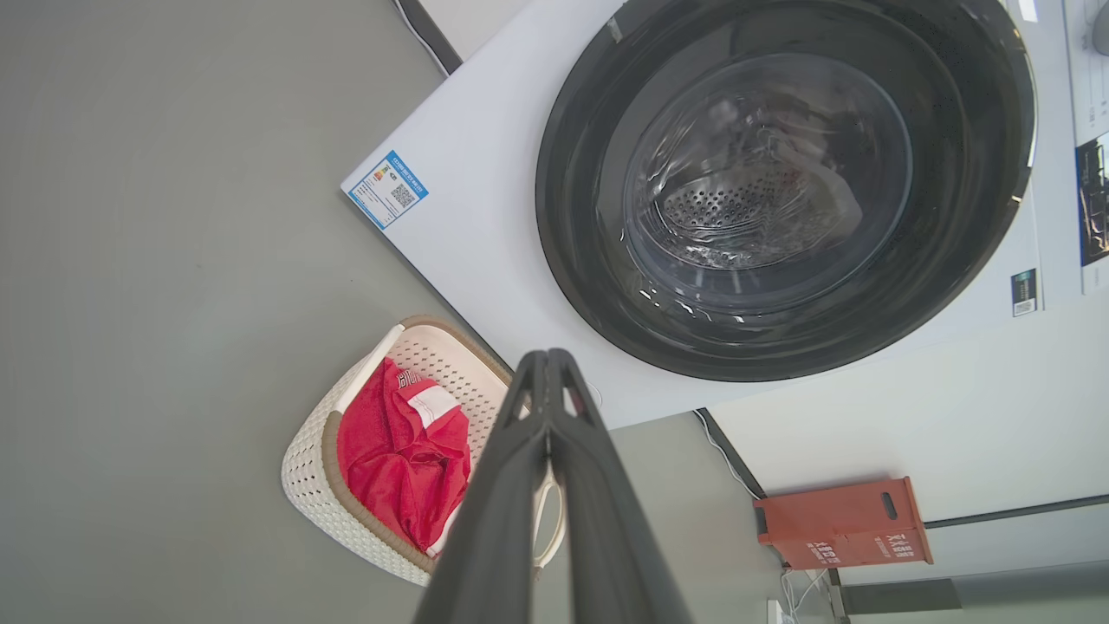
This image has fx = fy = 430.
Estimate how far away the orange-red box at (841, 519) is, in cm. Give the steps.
Real size ≈ 35.1 cm
Edge pixels: (837, 488), (848, 566)
Size in the image = √((848 − 837)² + (566 − 488)²) = 79 px
Distance = focal length × real size / size in the image = 430 × 35.1 / 79 = 191.1 cm
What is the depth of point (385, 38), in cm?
91.3
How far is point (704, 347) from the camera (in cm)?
61.7
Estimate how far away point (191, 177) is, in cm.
49.1
